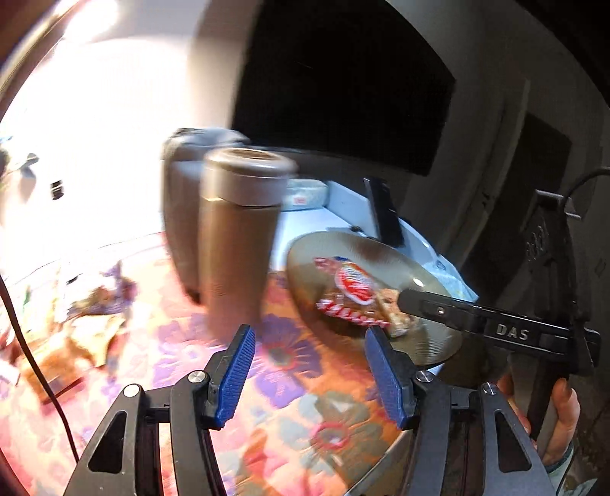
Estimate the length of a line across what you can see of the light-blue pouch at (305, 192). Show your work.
Physical span ~ 8.1 cm
Endpoints: (305, 178), (305, 209)
Span in pixels = 209 - 178 = 31 px
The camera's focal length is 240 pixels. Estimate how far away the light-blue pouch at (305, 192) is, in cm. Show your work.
Depth = focal length * physical span / span in pixels = 240 * 8.1 / 31 = 62.7 cm
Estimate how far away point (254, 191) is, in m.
0.145
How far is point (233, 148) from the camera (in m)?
0.187
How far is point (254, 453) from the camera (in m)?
0.155
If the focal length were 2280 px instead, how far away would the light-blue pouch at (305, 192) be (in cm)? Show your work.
Depth = focal length * physical span / span in pixels = 2280 * 8.1 / 31 = 595.7 cm
